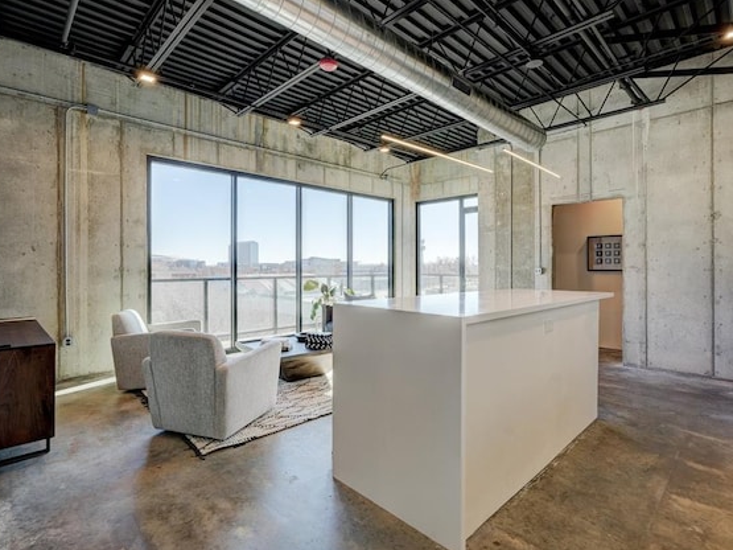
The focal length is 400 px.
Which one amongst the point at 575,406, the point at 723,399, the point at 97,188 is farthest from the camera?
the point at 97,188

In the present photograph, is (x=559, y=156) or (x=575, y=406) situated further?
(x=559, y=156)

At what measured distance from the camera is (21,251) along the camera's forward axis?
4304 millimetres

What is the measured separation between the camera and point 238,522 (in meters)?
2.06

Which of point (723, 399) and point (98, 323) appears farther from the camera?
point (98, 323)

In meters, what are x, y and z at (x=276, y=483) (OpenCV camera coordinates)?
(-0.55, 1.28, 2.43)

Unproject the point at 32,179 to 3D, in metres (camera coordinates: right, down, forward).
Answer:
(-3.70, -1.06, 4.35)

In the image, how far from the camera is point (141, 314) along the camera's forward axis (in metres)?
5.15

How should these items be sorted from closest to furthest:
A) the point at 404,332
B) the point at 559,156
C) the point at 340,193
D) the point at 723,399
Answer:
1. the point at 404,332
2. the point at 723,399
3. the point at 559,156
4. the point at 340,193

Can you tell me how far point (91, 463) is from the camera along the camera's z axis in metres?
2.67

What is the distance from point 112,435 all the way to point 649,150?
6693 mm

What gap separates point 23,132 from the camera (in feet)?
14.1

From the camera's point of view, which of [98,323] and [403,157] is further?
[403,157]

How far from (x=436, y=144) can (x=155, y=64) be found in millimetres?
5277

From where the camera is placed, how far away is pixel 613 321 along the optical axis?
253 inches

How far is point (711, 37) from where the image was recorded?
3.87 m

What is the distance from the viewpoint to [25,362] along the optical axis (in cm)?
264

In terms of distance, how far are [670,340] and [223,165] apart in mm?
6542

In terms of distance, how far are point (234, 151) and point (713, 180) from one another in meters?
6.32

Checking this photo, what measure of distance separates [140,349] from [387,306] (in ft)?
10.0

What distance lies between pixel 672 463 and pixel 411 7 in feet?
13.5

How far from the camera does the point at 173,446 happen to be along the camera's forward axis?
2.93 m

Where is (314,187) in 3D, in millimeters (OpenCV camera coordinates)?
(-938, -1599, 7205)
